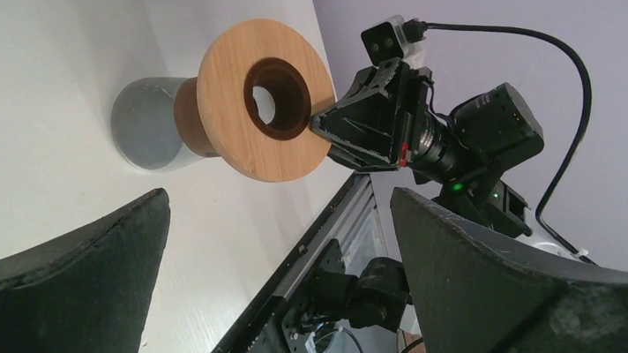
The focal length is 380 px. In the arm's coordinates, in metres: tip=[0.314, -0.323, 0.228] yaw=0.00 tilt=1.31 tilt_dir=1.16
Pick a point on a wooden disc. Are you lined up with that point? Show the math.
Wooden disc: at (262, 56)
Spot straight below the gripper: (26, 210)
Gap right in the image ≈ 0.078 m
Gap up in the image ≈ 0.108 m
Image right, in the arm's axes = (cos(yaw), sin(yaw)) = (cos(0.00), sin(0.00)) = (1.000, 0.000)
Image up, in the arm's axes = (-sin(yaw), cos(yaw)) = (0.000, 1.000)
Move = gap right · image right + gap up · image up = 0.078 · (1.000, 0.000) + 0.108 · (0.000, 1.000) = (0.078, 0.108) m
Goal = tip + move = (0.314, -0.323) + (0.078, 0.108) = (0.392, -0.215) m
Length of the move = √(0.078² + 0.108²) = 0.133 m
Lined up (within 0.02 m)? 0.133 ≥ 0.02, so no
